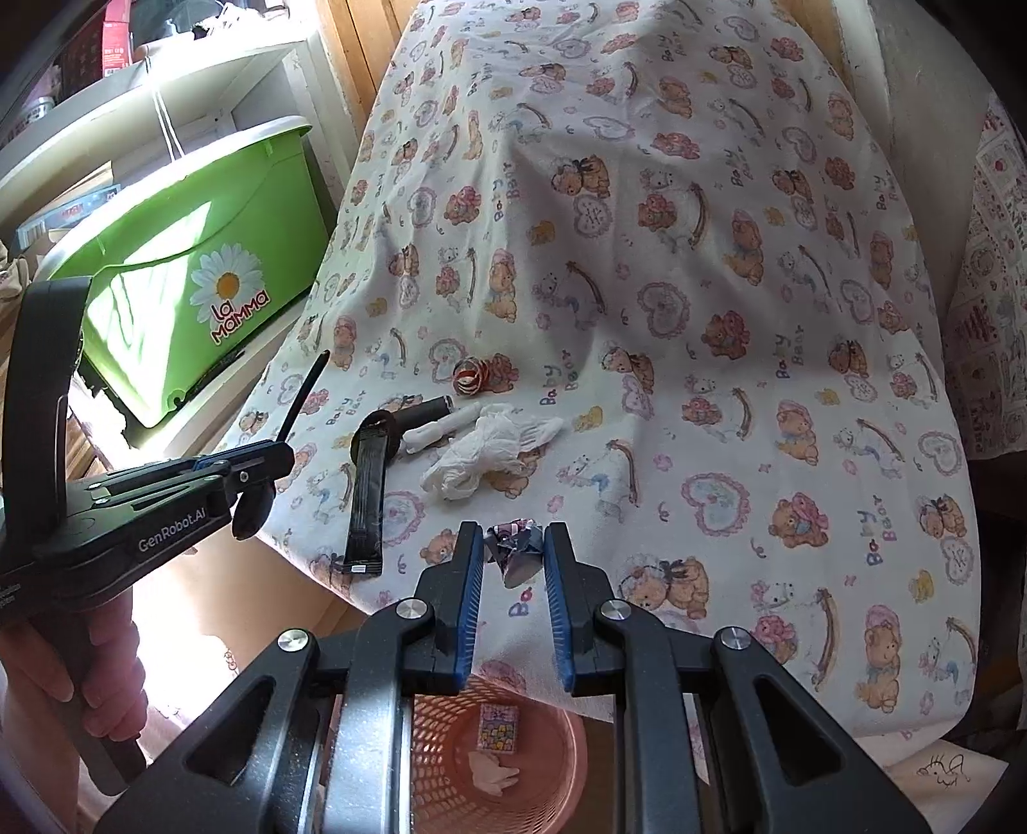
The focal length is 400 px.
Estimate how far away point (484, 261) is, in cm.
25.2
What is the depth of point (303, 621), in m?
0.519
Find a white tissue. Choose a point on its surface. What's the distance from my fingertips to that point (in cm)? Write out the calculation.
Where the fingertips would meet: at (516, 540), depth ≈ 12.9 cm
White tissue: at (500, 432), depth ≈ 20.4 cm
Forward = object depth − fingertip depth = 20.4 − 12.9 = 7.5 cm
Right of the fingertips ≈ -0.7 cm
Down from the fingertips ≈ -3.6 cm
Straight-line distance = √(forward² + right² + down²) = √(7.5² + (-0.7)² + (-3.6)²) = 8.3 cm
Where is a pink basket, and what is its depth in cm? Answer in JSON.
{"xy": [551, 757], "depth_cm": 38.2}
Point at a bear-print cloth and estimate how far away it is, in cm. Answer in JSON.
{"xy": [654, 215], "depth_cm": 20.0}
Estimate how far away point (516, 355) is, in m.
0.256
